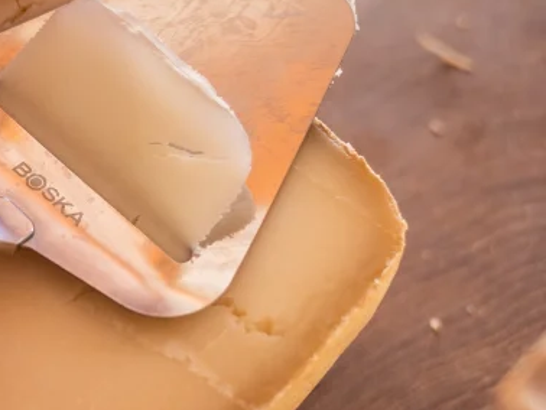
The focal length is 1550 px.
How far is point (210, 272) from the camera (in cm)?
32.6
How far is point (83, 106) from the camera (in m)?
0.33
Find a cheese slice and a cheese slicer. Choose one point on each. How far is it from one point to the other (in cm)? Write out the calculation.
Cheese slice: at (130, 123), depth ≈ 32.9 cm
Cheese slicer: at (211, 41), depth ≈ 35.3 cm
Gap across the image ≈ 2.7 cm
Depth gap = 35.3 − 32.9 = 2.4 cm
Straight-line distance = √(gap across the image² + depth gap²) = √(2.7² + 2.4²) = 3.6 cm
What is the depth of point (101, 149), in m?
0.33
